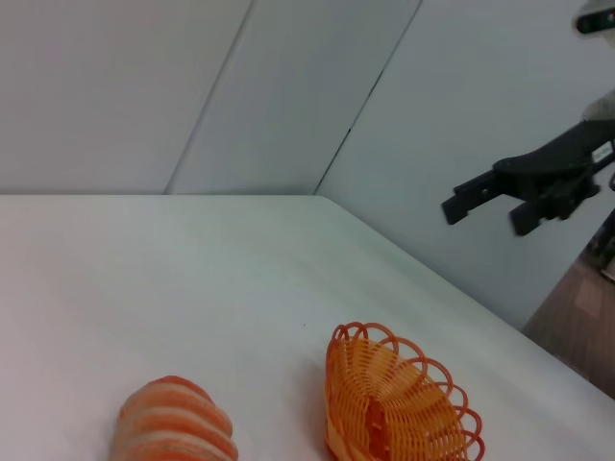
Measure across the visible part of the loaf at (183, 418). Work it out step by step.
Actual size ≈ 5.6 cm
Edge pixels: (117, 418), (228, 418)
Size in the image = 228 − 117 = 111 px
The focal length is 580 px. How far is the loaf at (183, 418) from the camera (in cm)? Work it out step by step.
Distance from the camera = focal length × actual size / size in the image = 580 × 5.6 / 111 = 29.3 cm
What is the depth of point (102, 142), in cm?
52.1
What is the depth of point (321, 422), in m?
0.414
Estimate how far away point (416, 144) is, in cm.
90.9
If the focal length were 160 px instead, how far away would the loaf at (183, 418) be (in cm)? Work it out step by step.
Distance from the camera = focal length × actual size / size in the image = 160 × 5.6 / 111 = 8.1 cm
